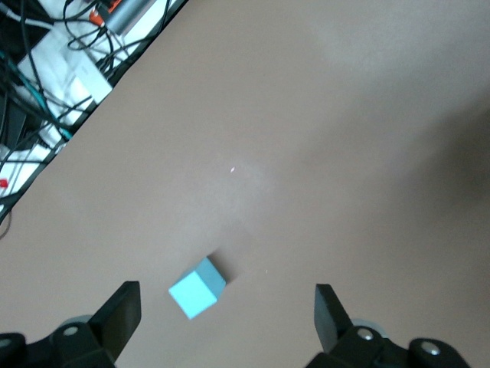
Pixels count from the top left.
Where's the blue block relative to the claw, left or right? Left
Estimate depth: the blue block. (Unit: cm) 46.3 cm
